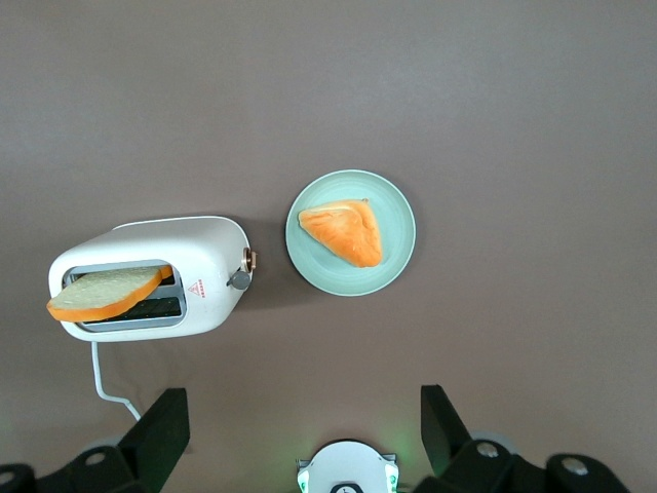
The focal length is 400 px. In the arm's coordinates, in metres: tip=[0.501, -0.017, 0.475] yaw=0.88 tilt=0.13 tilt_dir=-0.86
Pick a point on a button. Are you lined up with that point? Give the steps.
Button: pixel (240, 276)
Spot straight below the gripper: (333, 207)
Error right in the picture ~ -0.117 m
Error up in the picture ~ -0.068 m
Picture right, in the arm's axes = (cos(yaw), sin(yaw)) = (cos(0.88), sin(0.88)) = (0.637, 0.771)
Picture up, in the arm's axes = (-sin(yaw), cos(yaw)) = (-0.771, 0.637)
Move = error right * picture right + error up * picture up = -0.117 * (0.637, 0.771) + (-0.068) * (-0.771, 0.637) = (-0.022, -0.134) m
New position = tip + move = (0.501, -0.017) + (-0.022, -0.134) = (0.479, -0.151) m
Distance to move = sqrt((-0.022)**2 + (-0.134)**2) = 0.136 m
Lined up (within 0.02 m)? 0.136 >= 0.02, so no
